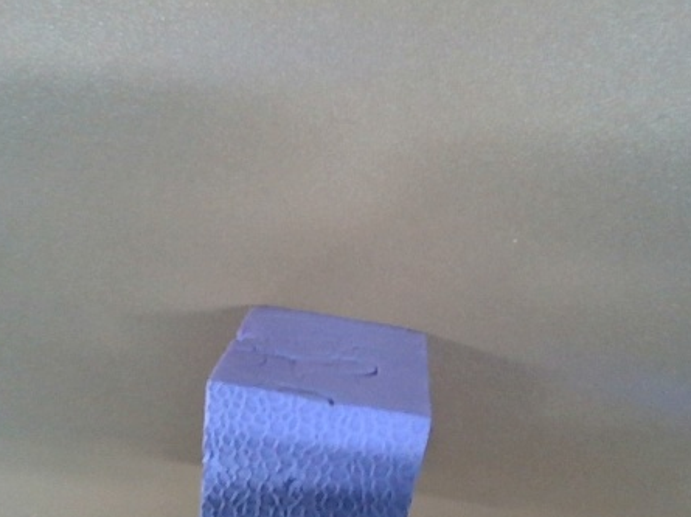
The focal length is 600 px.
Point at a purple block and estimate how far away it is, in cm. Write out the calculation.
Pixel: (315, 451)
Edges: (204, 424), (421, 463)
Size in pixels = √((421 - 204)² + (463 - 424)²) = 220 px
Real size ≈ 5.7 cm
Distance from the camera = focal length × real size / size in pixels = 600 × 5.7 / 220 = 15.5 cm
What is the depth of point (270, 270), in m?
0.20
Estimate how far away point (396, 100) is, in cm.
17.7
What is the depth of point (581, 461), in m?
0.22
